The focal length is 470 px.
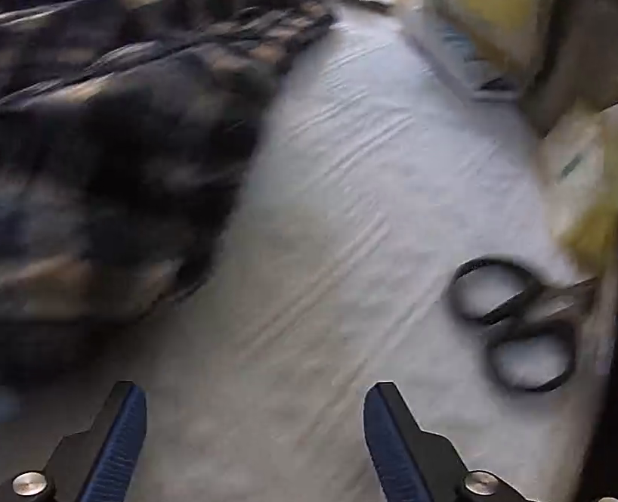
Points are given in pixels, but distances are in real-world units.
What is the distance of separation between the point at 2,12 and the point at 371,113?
296mm

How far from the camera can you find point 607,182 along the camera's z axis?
7.18 inches

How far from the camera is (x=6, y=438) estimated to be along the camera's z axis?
0.105 m

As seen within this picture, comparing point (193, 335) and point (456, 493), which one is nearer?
point (456, 493)

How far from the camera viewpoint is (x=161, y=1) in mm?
235

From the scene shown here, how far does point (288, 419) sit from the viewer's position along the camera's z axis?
0.127 m

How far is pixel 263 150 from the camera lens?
20.8 cm

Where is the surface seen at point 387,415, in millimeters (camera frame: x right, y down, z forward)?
(18, 36, 99)

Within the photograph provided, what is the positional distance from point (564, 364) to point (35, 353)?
175mm

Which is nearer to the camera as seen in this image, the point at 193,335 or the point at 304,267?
the point at 193,335

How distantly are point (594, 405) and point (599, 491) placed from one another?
0.041 metres

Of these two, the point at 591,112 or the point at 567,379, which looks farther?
the point at 591,112

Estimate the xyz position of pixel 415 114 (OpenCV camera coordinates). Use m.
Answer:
(0.062, -0.077, 0.253)

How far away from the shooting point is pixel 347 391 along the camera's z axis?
0.447 ft

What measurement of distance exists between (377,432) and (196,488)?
50mm

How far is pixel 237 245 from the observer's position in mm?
168

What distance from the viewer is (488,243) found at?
0.623 ft

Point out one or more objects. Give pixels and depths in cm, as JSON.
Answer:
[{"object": "bare white cover", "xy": [335, 286], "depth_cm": 16.2}]
